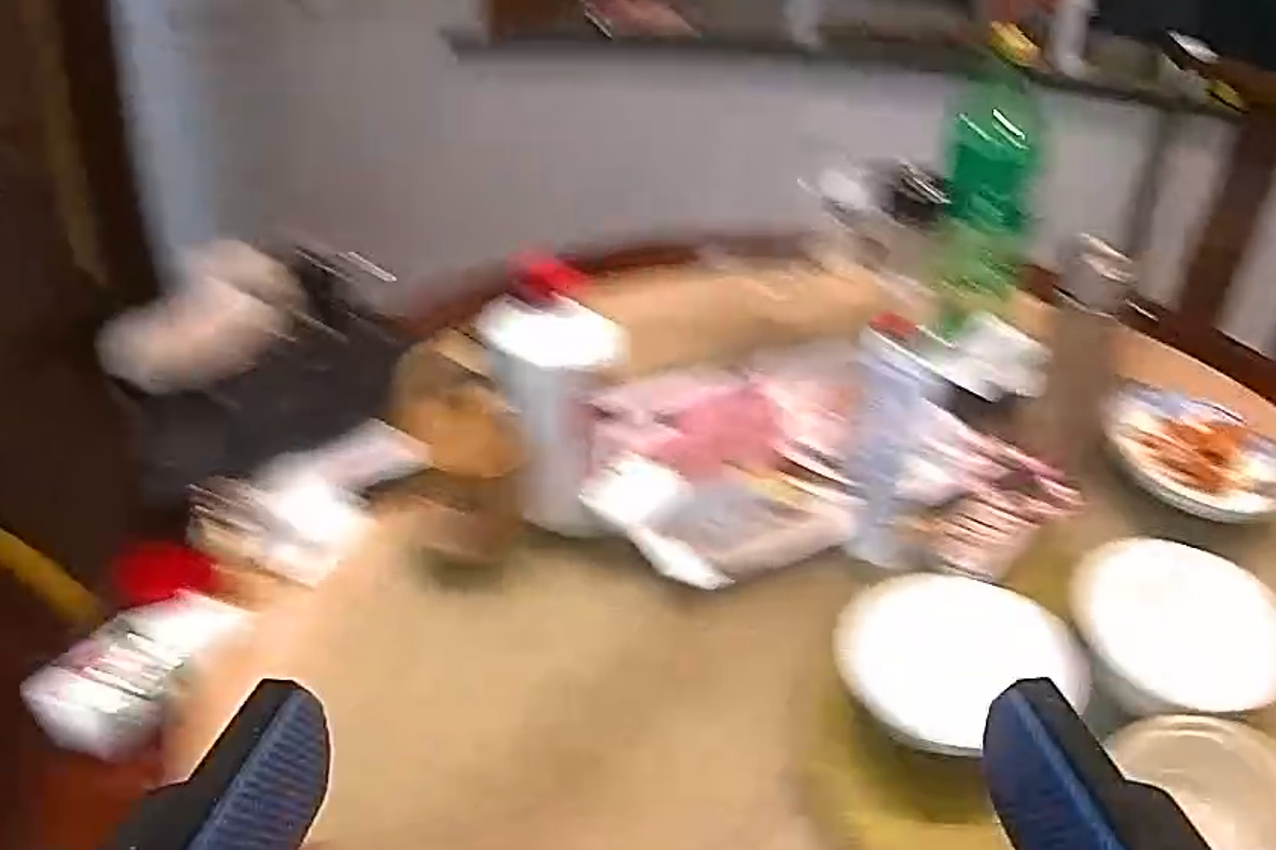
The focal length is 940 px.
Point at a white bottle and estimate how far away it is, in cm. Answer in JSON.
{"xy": [552, 346], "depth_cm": 59.6}
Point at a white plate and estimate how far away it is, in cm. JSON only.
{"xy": [924, 647], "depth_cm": 54.2}
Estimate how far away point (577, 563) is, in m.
0.671
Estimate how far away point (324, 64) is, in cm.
166.6
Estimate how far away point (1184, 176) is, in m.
1.586
